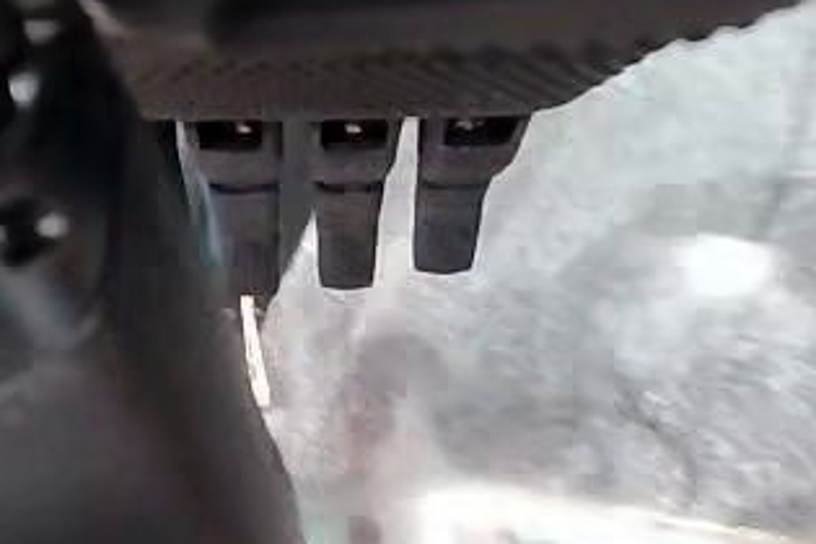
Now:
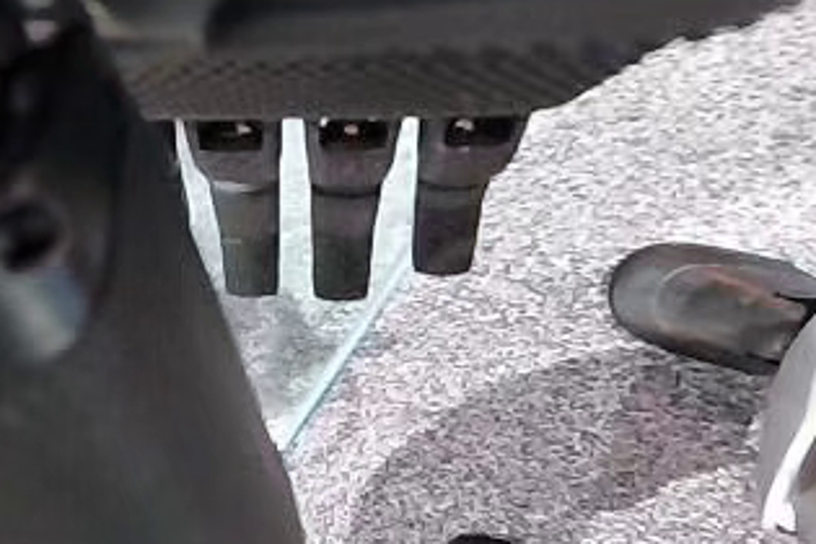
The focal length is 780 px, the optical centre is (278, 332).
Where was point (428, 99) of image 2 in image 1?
on the gripper
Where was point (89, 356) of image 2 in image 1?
on the gripper
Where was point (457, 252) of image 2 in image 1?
on the gripper
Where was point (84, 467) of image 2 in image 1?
on the gripper
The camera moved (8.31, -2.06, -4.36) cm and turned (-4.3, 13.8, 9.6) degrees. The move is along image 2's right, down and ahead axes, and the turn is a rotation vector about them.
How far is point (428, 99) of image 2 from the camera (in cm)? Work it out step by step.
In image 1: it moves with the camera, so can't triangulate
Depth ≈ 8.1 cm
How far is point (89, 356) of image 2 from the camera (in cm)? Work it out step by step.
In image 1: it moves with the camera, so can't triangulate
Depth ≈ 6.2 cm
